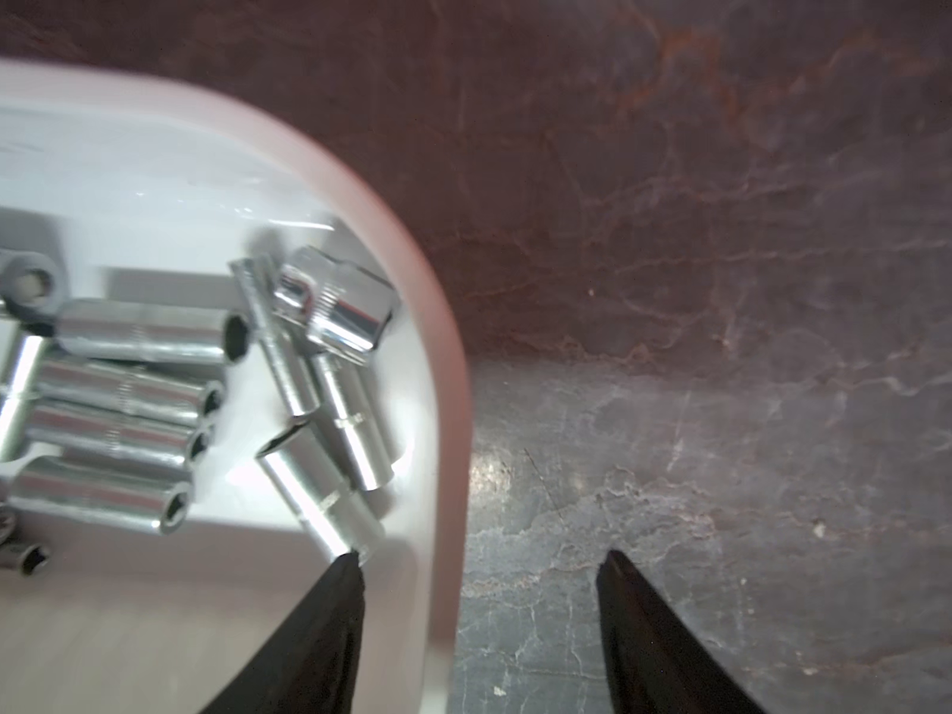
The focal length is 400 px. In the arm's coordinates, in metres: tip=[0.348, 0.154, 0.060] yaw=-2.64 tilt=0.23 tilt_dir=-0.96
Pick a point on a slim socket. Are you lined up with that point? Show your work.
Slim socket: at (127, 499)
Where the gripper would land: (481, 471)
Gap right in the image ≈ -0.117 m
Gap up in the image ≈ -0.004 m
Image right, in the arm's axes = (cos(yaw), sin(yaw)) = (cos(-2.64), sin(-2.64)) = (-0.877, -0.481)
Image up, in the arm's axes = (-sin(yaw), cos(yaw)) = (0.481, -0.877)
Move = gap right × image right + gap up × image up = -0.117 × (-0.877, -0.481) + (-0.004) × (0.481, -0.877) = (0.101, 0.060) m
Goal = tip + move = (0.348, 0.154) + (0.101, 0.060) = (0.449, 0.214) m
Length of the move = √(0.101² + 0.060²) = 0.117 m
Lined up (within 0.02 m)? 0.117 ≥ 0.02, so no
